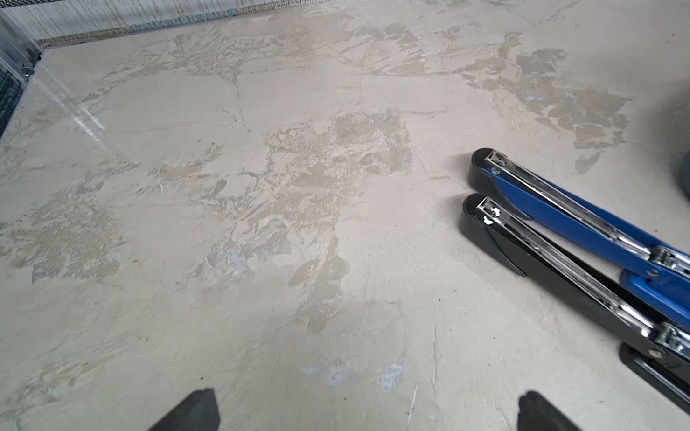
I want to know how far the point at 662,288 is from the camera. Give it in inches. -> approx. 7.9in
Of the two, the point at 527,244 and the point at 625,130, which is closest to the camera? -> the point at 527,244
Guess how far the point at 58,212 is from the lens. Give it in inches. -> approx. 12.1in
distance from camera to the point at 477,140? Give it in inches. -> approx. 11.9in
